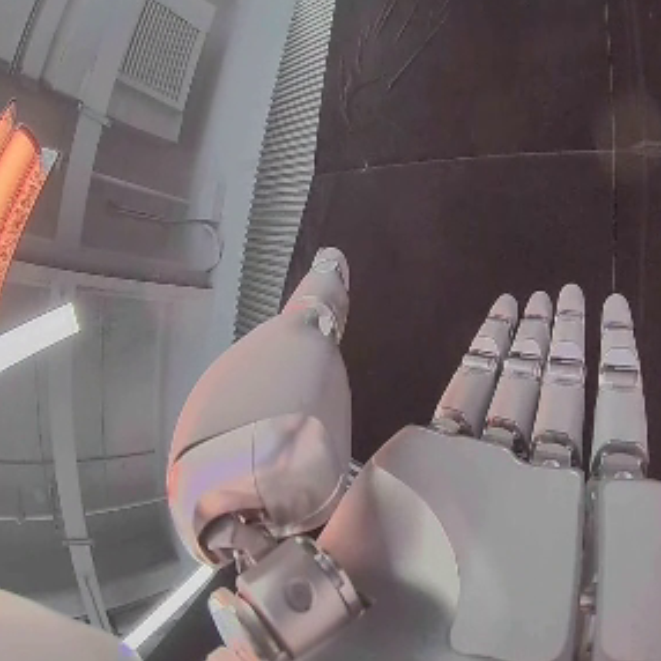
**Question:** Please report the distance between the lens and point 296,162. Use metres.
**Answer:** 1.22

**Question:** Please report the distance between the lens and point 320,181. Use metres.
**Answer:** 1.07

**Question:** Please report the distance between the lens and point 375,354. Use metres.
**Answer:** 0.89

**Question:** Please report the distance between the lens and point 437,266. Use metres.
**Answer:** 0.76

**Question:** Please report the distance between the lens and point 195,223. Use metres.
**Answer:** 1.76

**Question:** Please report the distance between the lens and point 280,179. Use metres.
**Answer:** 1.28

